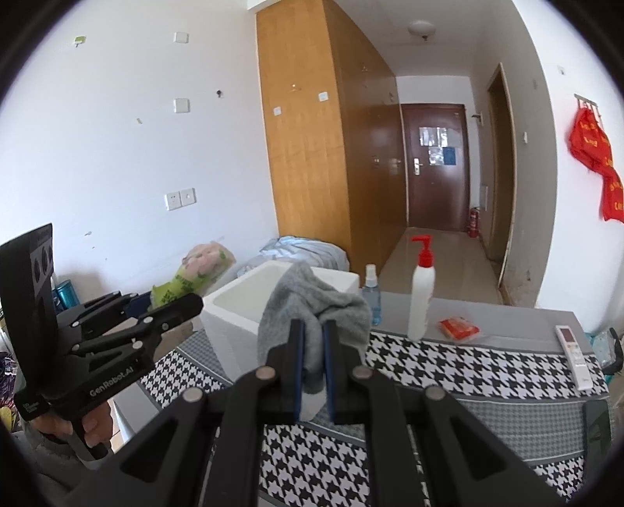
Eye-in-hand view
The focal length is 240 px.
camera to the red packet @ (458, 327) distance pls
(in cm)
~38.4cm.
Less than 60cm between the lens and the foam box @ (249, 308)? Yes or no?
Yes.
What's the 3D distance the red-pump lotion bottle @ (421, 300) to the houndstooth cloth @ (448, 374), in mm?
~138mm.
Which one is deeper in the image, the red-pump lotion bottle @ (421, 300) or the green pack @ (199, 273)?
The red-pump lotion bottle.
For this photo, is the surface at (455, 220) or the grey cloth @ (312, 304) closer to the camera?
The grey cloth @ (312, 304).
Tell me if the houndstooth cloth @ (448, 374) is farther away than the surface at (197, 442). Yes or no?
Yes.
